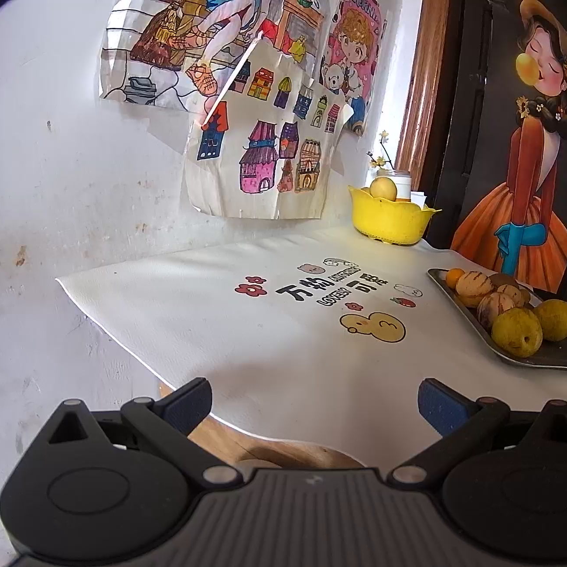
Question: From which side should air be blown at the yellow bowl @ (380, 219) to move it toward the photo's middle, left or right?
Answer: Right

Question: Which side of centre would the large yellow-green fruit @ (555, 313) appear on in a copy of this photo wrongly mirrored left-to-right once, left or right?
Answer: Left

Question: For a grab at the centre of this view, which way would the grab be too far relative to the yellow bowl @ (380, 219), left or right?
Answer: Left

